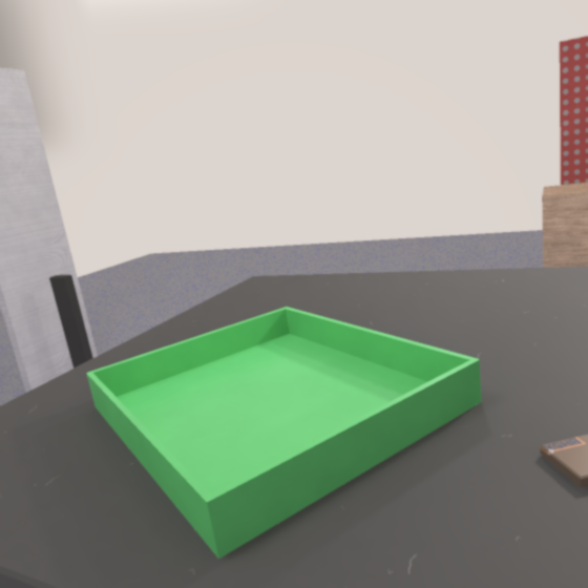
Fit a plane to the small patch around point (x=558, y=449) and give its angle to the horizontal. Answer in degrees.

1

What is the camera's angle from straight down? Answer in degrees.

75

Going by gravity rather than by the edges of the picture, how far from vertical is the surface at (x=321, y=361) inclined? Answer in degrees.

90

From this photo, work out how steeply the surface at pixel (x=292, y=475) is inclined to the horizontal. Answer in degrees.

90

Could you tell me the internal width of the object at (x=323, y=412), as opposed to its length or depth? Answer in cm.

19.4

